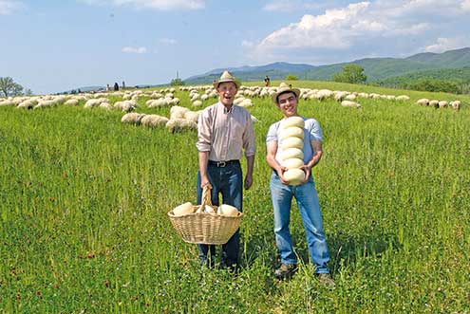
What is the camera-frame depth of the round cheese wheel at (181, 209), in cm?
439.1
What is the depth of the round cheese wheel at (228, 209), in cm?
428.5
